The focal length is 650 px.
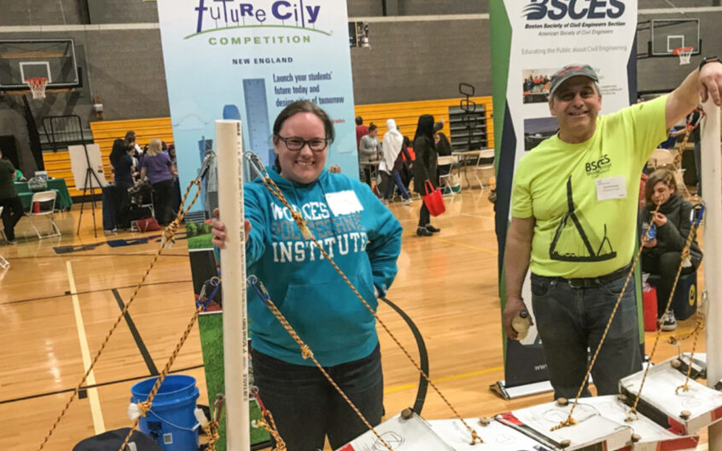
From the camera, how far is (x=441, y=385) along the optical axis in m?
3.86

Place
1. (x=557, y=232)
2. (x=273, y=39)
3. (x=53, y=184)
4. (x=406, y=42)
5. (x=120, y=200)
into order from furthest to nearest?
1. (x=406, y=42)
2. (x=53, y=184)
3. (x=120, y=200)
4. (x=273, y=39)
5. (x=557, y=232)

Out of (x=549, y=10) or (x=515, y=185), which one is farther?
(x=549, y=10)

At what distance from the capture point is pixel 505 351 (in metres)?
3.61

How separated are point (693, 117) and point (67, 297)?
637cm

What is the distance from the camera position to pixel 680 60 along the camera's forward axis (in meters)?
19.8

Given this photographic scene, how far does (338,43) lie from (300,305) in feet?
5.92

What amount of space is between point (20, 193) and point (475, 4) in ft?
42.1

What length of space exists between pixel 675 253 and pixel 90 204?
48.0 ft

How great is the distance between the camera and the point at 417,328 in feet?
16.4

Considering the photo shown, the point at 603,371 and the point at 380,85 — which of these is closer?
the point at 603,371

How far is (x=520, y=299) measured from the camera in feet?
7.98

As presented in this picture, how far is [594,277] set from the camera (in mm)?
2204

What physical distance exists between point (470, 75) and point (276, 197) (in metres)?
17.8

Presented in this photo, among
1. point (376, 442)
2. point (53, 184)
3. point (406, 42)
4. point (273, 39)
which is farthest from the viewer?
point (406, 42)

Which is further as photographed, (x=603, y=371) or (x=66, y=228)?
(x=66, y=228)

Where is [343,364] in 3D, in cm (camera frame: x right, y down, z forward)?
(-6, 43, 201)

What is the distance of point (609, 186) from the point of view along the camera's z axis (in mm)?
2130

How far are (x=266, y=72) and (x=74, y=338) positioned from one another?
11.4 ft

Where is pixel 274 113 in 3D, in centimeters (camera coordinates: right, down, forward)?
(-41, -54, 313)

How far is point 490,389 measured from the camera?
3757 mm

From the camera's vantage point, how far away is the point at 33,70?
15.2 m

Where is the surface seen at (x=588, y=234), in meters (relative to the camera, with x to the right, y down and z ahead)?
(0.76, 0.03, 2.15)
